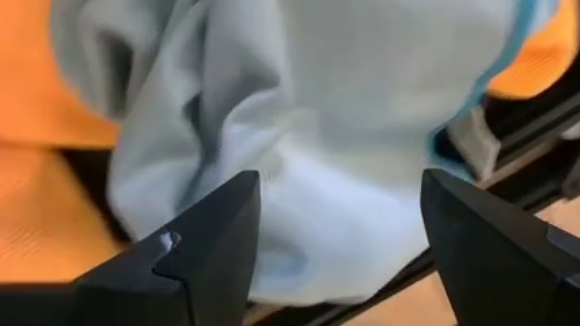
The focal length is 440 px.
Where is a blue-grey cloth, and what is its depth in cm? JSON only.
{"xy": [295, 12], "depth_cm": 11.9}
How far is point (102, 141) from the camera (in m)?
0.18
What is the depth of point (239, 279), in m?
0.08
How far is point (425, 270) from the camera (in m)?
0.28
